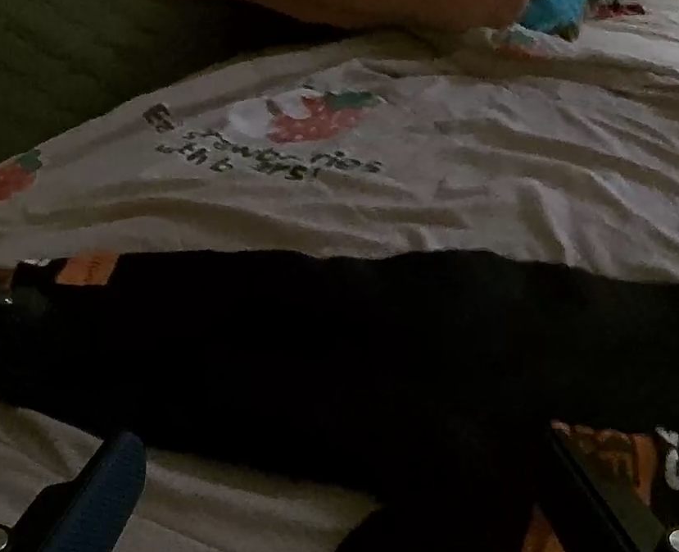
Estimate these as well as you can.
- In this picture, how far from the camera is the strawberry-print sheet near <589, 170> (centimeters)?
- Roughly 35.4 cm
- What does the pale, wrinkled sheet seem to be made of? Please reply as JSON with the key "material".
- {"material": "fabric"}
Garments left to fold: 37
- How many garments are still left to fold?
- There are 37 garments left to fold.
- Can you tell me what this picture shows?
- A dim view of a dark item with orange patches lying across a wrinkled, pale fabric with strawberry prints and lettering, with gripper fingers at the lower corners.
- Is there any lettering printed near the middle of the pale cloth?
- Yes, there is dark lettering printed on it.
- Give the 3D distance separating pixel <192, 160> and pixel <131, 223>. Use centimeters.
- Roughly 9.8 cm
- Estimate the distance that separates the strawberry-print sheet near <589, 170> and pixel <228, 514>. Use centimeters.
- Roughly 34.5 cm
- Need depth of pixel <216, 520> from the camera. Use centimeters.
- Roughly 17.9 cm
